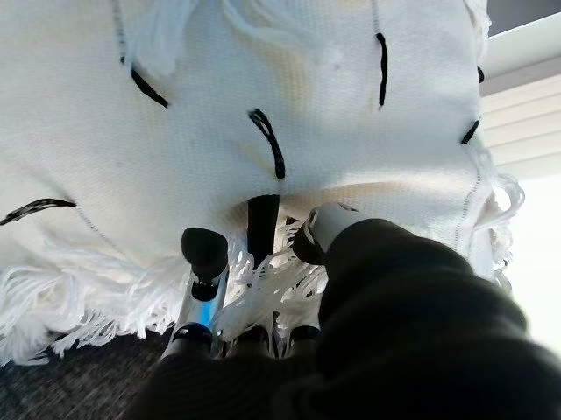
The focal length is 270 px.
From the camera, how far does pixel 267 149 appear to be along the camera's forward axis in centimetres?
11.1

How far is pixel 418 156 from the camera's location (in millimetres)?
119

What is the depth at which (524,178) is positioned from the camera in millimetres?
1323

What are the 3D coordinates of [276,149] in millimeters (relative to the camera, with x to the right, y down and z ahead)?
(-1, -27, 111)

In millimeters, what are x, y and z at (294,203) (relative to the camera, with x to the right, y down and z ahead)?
(7, -4, 118)

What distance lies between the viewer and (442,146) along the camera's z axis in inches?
4.77

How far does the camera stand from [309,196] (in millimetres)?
117

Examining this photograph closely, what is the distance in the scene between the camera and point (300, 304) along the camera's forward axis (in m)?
0.115

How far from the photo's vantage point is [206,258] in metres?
0.097

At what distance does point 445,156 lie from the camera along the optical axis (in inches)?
4.77

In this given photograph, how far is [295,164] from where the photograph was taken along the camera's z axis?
11.3cm

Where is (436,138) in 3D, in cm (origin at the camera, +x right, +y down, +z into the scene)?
(7.0, -3.3, 12.1)
